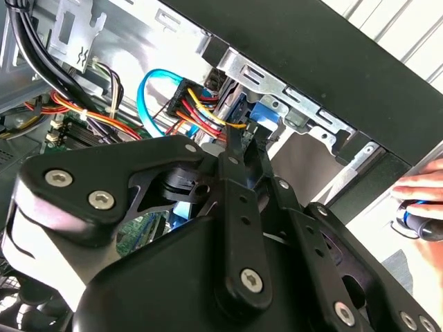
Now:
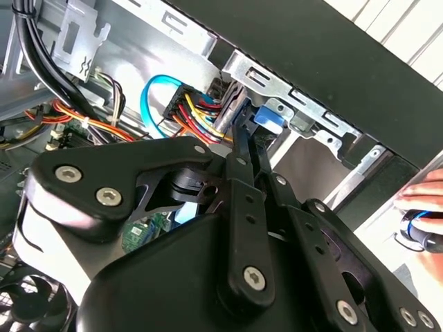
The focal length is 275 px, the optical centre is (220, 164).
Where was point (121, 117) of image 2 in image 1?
[120, 107]
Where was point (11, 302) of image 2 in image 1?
[19, 285]
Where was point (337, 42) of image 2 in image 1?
[331, 41]
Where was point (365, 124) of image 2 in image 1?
[360, 122]
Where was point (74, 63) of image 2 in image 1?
[71, 53]
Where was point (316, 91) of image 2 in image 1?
[310, 89]
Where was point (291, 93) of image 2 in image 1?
[285, 91]
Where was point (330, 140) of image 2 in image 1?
[325, 135]
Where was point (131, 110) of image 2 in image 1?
[130, 99]
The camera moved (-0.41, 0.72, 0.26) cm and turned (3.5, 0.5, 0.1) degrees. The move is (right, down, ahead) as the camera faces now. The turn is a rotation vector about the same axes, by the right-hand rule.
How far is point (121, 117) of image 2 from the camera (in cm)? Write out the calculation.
Match in image 1: (120, 107)
Lens distortion: small
Without the rotation = (120, 107) rotated by (-3.5, -0.5, -0.1) degrees = (118, 124)
Disparity in y = 124 - 117 = 7 px, too small to triangulate
Depth by eye: about 32.4 cm
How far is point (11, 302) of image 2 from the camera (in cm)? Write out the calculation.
Match in image 1: (19, 285)
Lens distortion: small
Without the rotation = (19, 285) rotated by (-3.5, -0.5, -0.1) degrees = (9, 307)
Disparity in y = 307 - 302 = 5 px, too small to triangulate
Depth by eye: about 32.2 cm
